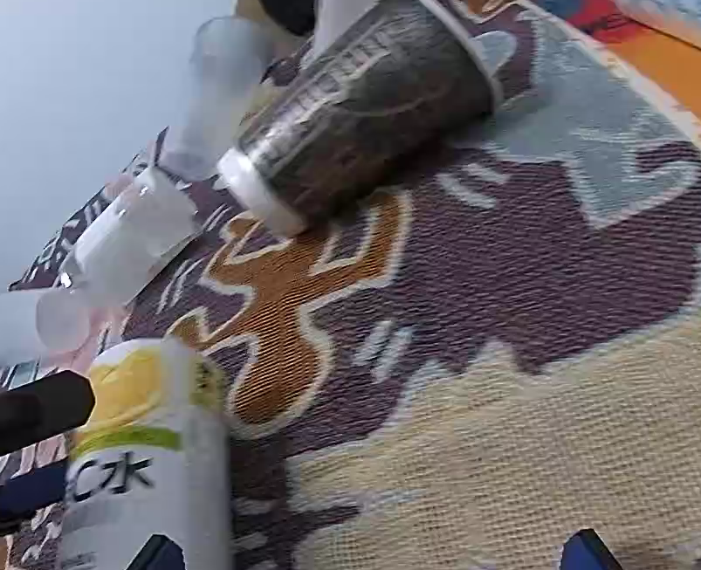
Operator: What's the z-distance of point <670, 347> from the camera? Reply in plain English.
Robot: Somewhere near 139 mm.
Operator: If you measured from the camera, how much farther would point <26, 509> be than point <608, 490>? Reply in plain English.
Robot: Just about 78 mm.
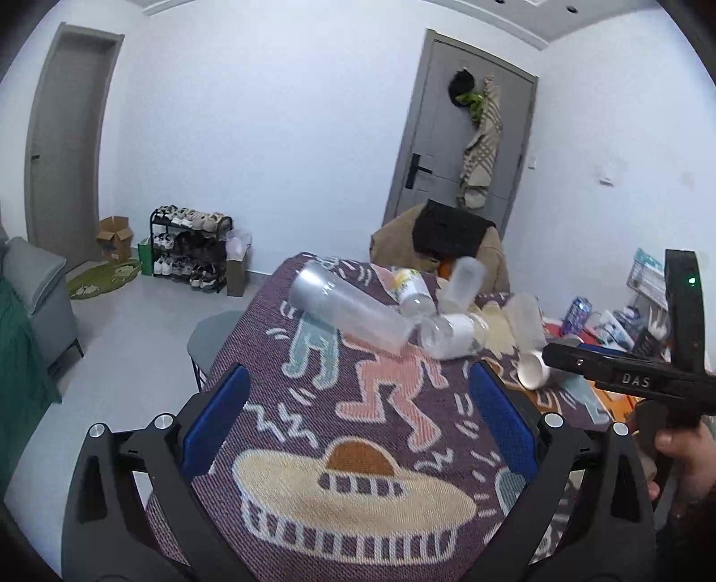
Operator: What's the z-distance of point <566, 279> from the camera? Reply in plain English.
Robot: Somewhere near 1130 mm.
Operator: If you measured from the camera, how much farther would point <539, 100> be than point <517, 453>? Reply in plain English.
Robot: Just about 1251 mm.
